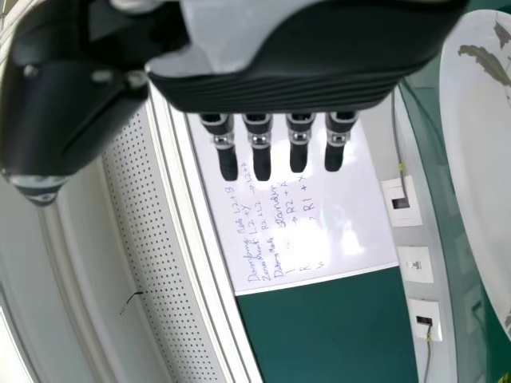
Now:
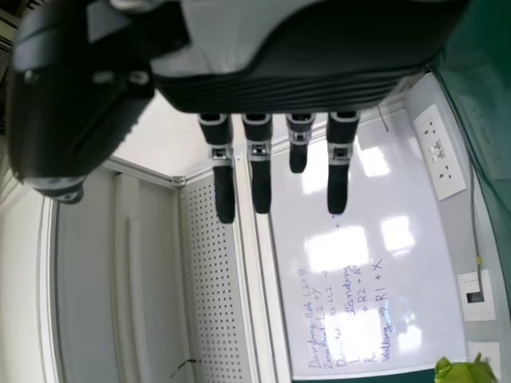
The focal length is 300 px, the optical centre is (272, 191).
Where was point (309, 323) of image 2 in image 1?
[242, 239]
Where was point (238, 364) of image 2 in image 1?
[182, 288]
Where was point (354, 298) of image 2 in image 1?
[282, 210]
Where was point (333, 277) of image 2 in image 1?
[260, 191]
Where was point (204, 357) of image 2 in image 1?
[149, 287]
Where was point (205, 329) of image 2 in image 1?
[145, 259]
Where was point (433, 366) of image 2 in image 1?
[366, 271]
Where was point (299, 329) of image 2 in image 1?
[233, 246]
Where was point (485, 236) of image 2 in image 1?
[407, 143]
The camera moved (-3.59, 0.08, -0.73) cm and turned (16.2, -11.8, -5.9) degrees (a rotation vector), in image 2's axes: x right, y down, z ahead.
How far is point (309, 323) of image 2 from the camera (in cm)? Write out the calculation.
In image 1: (242, 239)
Lens distortion: too large to triangulate
Estimated depth ≈ 65.6 cm
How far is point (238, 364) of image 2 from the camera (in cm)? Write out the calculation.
In image 1: (182, 288)
Lens distortion: too large to triangulate
Estimated depth ≈ 68.4 cm
